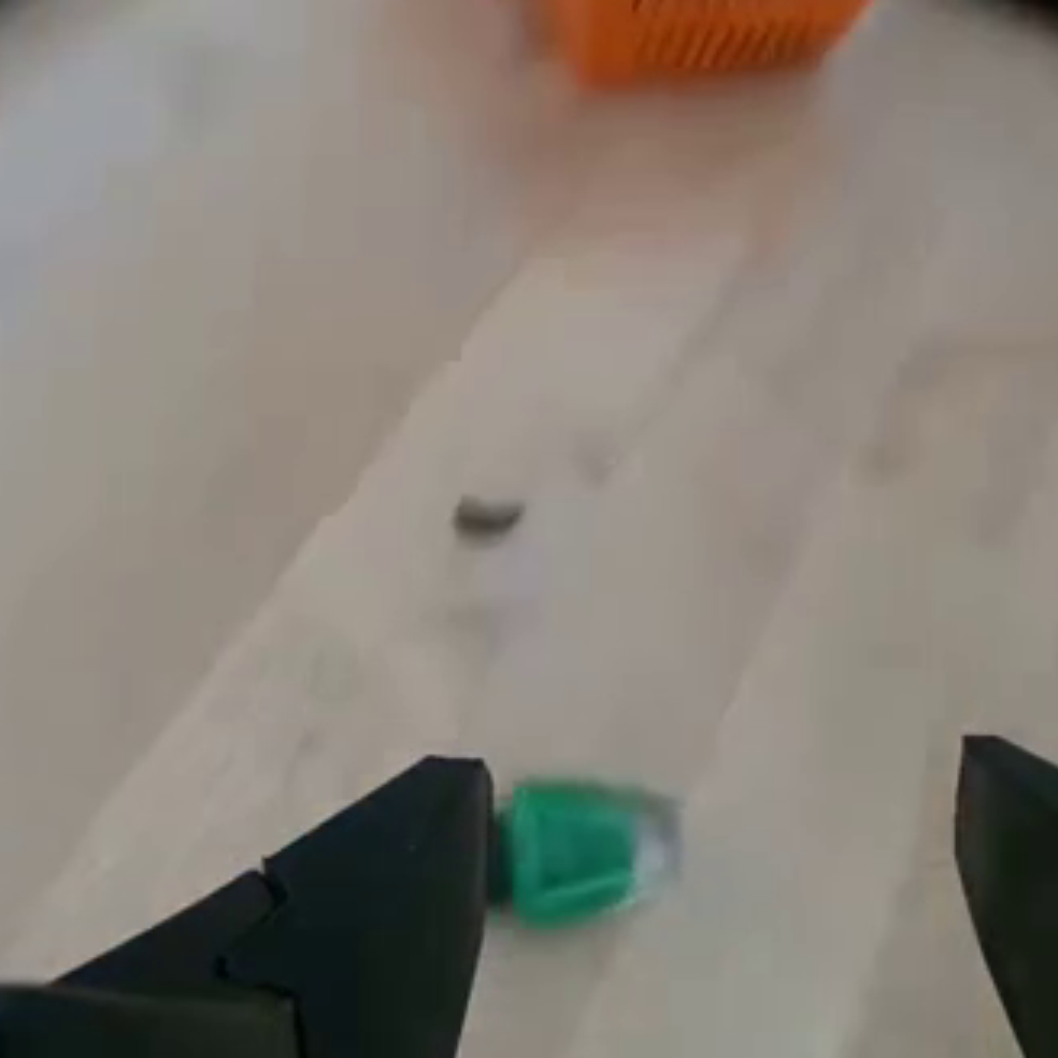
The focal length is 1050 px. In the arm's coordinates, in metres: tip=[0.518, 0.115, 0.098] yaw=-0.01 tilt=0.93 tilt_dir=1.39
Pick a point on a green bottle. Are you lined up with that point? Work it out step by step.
Green bottle: pixel (572, 846)
Spot straight below the gripper: (569, 971)
Offset right in the image ≈ -0.003 m
Offset up in the image ≈ 0.018 m
Image right, in the arm's axes = (cos(yaw), sin(yaw)) = (cos(-0.01), sin(-0.01)) = (1.000, -0.010)
Image up, in the arm's axes = (-sin(yaw), cos(yaw)) = (0.010, 1.000)
Move = offset right × image right + offset up × image up = -0.003 × (1.000, -0.010) + 0.018 × (0.010, 1.000) = (-0.003, 0.018) m
Target = tip + move = (0.518, 0.115) + (-0.003, 0.018) = (0.515, 0.133) m
Length of the move = √((-0.003)² + 0.018²) = 0.018 m
Lined up (within 0.02 m)? 0.018 < 0.02, so yes
